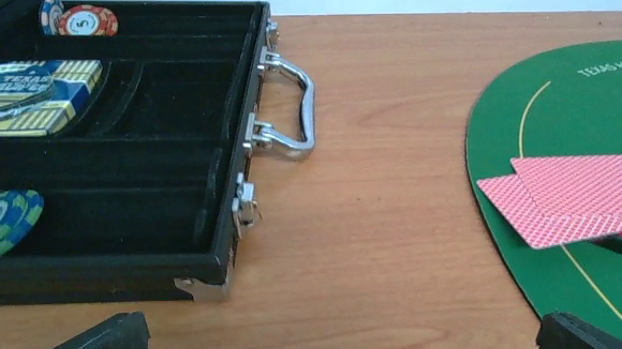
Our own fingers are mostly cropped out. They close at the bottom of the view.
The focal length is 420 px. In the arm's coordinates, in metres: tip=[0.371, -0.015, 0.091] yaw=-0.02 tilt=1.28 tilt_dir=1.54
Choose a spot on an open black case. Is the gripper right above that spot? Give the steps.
Open black case: at (139, 147)
Going straight down, the gripper lands: below the image
Offset right in the image ~ -0.111 m
Offset up in the image ~ 0.143 m
Image right, in the arm's axes = (cos(yaw), sin(yaw)) = (cos(-0.02), sin(-0.02)) = (1.000, -0.020)
Image up, in the arm's axes = (-sin(yaw), cos(yaw)) = (0.020, 1.000)
Move = offset right * image right + offset up * image up = -0.111 * (1.000, -0.020) + 0.143 * (0.020, 1.000) = (-0.108, 0.145) m
Goal = tip + move = (0.371, -0.015) + (-0.108, 0.145) = (0.263, 0.130) m
Distance to move = sqrt((-0.108)**2 + 0.145**2) = 0.181 m
Lined up (within 0.02 m)? 0.181 >= 0.02, so no
